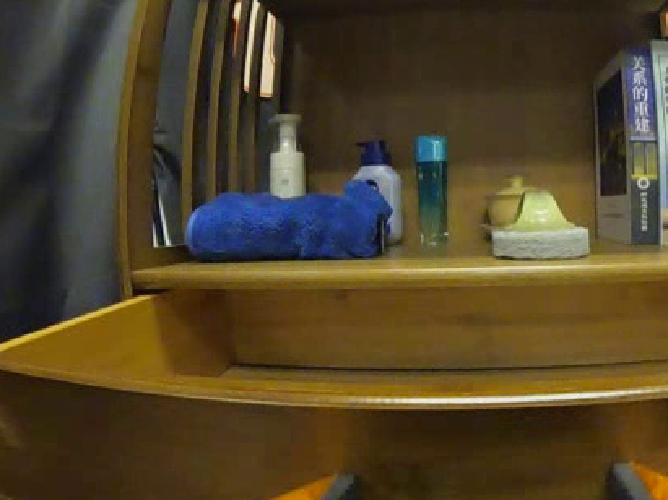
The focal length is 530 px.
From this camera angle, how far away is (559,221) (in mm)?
379

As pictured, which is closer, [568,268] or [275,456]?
[275,456]

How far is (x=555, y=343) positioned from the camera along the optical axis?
445 millimetres

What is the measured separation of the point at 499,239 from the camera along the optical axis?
15.74 inches

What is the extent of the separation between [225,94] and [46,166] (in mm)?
693

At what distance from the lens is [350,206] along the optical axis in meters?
0.46

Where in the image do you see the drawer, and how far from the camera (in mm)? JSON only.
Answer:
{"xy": [473, 427], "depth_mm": 142}

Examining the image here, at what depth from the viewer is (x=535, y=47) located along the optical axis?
666 millimetres

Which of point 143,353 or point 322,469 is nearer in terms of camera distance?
point 322,469

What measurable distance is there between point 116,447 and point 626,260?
0.35 meters

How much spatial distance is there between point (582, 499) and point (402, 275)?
23.9 centimetres

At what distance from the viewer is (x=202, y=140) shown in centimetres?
55.2

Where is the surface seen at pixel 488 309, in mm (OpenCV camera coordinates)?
(136, 61, 456)

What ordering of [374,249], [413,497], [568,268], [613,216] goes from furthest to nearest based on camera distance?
[613,216] > [374,249] > [568,268] > [413,497]

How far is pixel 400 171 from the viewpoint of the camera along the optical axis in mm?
735

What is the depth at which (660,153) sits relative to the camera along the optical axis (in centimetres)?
46.8

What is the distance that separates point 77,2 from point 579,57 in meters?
1.22

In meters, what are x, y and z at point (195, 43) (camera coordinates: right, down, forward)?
(-0.162, -0.250, 0.523)
